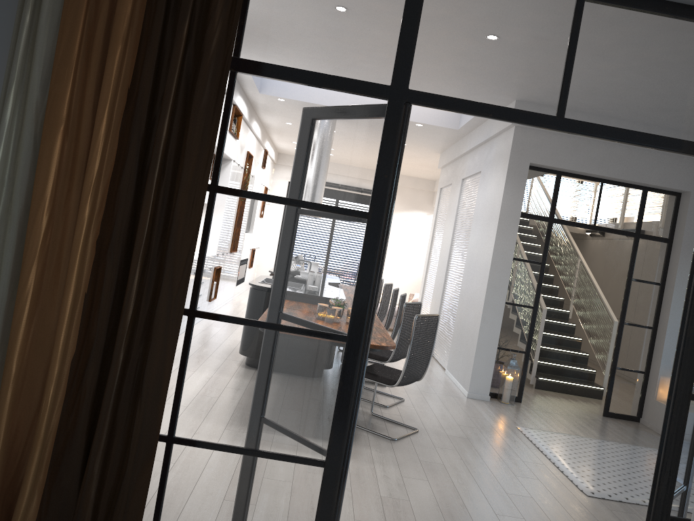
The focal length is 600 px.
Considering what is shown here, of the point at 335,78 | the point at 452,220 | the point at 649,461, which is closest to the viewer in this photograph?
the point at 335,78

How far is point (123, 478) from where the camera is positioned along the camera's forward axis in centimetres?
203

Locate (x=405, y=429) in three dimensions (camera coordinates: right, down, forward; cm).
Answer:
(50, 157, 510)

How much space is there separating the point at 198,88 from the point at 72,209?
2.02ft

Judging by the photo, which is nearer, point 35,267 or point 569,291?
point 35,267

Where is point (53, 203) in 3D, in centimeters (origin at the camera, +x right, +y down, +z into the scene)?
(-103, -15, 212)

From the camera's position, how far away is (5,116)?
2088 millimetres

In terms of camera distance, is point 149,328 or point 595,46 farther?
point 595,46

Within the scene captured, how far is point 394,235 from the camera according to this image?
49.4ft

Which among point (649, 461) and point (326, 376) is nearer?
point (326, 376)

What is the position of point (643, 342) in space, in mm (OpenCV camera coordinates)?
(3440, 1138, 6970)

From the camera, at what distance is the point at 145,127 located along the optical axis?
2114 millimetres

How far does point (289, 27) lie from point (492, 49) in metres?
0.84

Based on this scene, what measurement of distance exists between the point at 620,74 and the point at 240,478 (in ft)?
7.51

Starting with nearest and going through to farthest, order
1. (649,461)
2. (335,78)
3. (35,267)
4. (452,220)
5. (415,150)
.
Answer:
(35,267), (335,78), (649,461), (452,220), (415,150)

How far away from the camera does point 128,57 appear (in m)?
2.15

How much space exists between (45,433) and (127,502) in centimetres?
37

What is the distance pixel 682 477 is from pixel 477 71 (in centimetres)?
190

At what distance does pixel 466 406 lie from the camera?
629 centimetres

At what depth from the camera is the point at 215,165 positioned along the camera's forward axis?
2435 mm

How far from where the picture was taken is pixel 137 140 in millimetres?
2106

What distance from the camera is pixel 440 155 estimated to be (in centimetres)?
1092

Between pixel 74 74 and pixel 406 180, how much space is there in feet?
43.1
